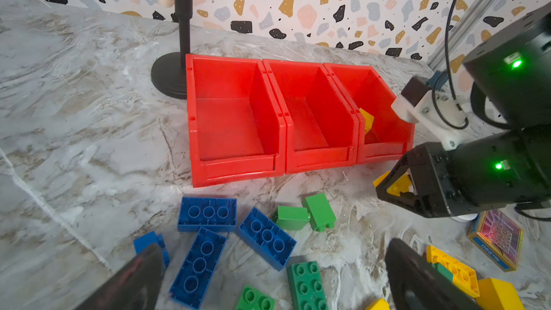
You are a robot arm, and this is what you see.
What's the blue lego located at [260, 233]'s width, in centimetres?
4
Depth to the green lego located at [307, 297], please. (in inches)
9
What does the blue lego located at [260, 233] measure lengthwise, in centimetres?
7
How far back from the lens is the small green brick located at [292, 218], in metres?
0.27
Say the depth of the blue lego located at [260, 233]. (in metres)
0.27
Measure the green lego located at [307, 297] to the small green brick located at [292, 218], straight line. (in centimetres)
7
